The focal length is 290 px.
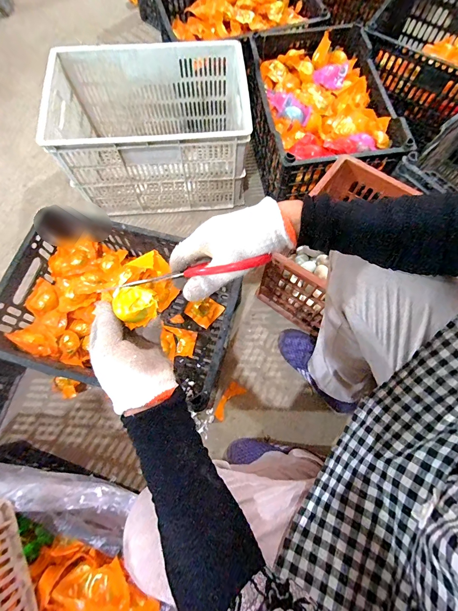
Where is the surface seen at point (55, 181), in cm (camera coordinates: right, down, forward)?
(-53.9, -38.3, 90.5)

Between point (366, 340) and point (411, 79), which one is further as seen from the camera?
point (411, 79)

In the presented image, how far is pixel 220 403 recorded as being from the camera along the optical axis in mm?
693

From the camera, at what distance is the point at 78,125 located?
79.2 centimetres

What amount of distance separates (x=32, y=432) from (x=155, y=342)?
554 millimetres

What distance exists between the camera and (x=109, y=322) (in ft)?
1.027

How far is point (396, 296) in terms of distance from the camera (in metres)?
0.338

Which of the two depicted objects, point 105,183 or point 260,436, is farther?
point 105,183

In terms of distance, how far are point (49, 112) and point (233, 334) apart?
2.203 ft

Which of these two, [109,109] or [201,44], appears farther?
[109,109]

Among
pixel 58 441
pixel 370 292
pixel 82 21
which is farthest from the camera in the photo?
pixel 82 21

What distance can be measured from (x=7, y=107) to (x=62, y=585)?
1.334 metres

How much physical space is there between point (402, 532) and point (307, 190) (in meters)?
0.687

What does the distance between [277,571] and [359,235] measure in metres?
0.355

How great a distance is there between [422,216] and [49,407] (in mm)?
819

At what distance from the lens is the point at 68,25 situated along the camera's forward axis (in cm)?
112.3

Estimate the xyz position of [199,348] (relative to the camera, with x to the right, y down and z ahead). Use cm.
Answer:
(-7.5, 10.7, 73.2)

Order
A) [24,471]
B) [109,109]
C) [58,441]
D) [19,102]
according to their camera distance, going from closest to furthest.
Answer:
[24,471]
[58,441]
[109,109]
[19,102]

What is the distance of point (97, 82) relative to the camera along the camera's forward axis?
0.775 meters

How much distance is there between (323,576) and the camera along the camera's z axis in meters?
0.308

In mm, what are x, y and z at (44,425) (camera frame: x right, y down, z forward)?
(-437, 283, 689)

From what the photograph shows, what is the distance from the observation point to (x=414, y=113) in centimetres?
86.5

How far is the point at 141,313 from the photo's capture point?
0.315 m
